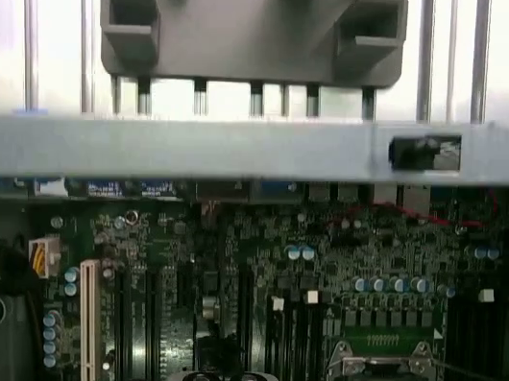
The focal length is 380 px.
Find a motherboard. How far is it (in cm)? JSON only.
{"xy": [302, 282], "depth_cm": 25.0}
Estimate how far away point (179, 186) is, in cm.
14.1
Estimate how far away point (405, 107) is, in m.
0.268
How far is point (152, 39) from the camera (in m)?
0.228
